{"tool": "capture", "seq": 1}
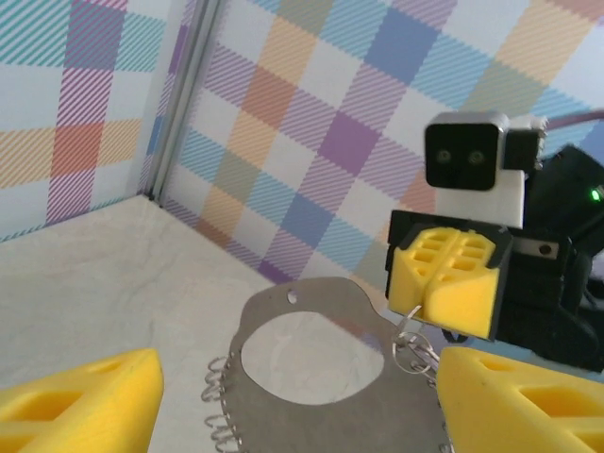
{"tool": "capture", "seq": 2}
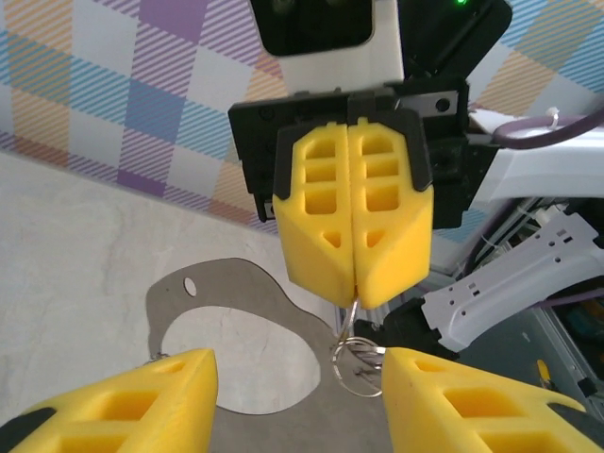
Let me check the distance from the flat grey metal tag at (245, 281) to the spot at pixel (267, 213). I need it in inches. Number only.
16.0
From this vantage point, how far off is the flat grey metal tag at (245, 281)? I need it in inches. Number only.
23.0
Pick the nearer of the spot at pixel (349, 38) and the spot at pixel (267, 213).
spot at pixel (349, 38)
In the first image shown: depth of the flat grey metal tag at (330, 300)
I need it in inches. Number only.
7.4
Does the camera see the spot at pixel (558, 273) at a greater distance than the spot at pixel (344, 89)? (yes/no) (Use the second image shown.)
Yes.
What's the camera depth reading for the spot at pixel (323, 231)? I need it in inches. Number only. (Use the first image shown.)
29.3
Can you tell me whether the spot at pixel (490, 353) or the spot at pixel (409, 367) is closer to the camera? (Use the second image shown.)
spot at pixel (409, 367)
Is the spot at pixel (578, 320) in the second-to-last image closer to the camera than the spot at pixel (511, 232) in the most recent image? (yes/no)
Yes.
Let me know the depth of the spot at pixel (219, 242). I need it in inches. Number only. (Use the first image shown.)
33.2
